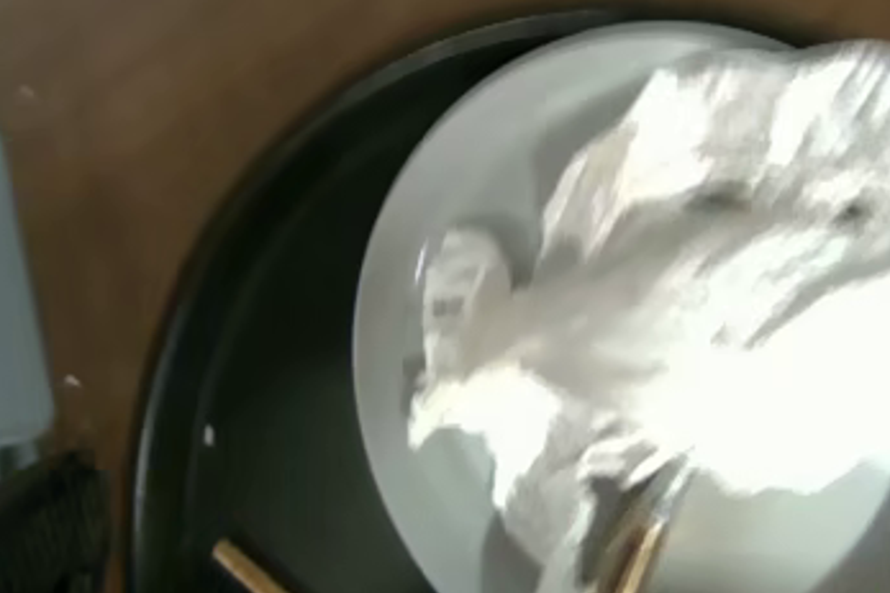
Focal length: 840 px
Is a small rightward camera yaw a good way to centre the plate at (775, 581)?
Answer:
Yes
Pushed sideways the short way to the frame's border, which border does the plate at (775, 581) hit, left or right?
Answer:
Right
